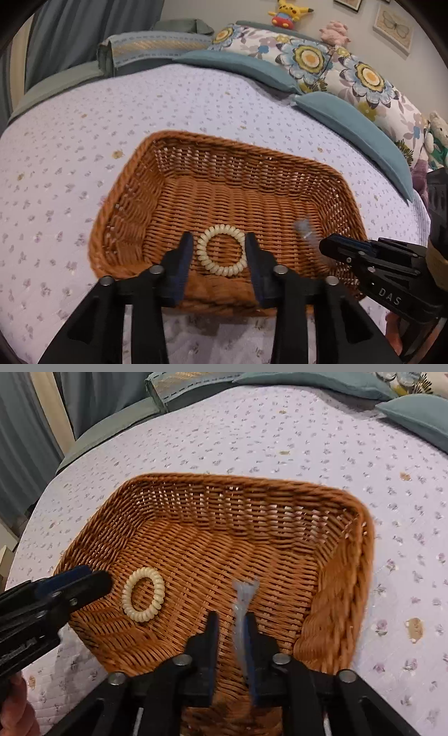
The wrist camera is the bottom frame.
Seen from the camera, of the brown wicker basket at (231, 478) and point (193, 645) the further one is the brown wicker basket at (231, 478).
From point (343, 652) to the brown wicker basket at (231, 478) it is 16.9 centimeters.
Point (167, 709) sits 5.1 centimeters from the camera.
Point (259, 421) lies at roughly 44.9 centimeters from the camera.
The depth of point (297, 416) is 42.3 centimeters.
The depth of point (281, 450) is 35.3 centimeters.
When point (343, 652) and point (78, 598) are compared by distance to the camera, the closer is point (343, 652).
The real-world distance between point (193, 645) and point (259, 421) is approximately 51.9 centimeters.
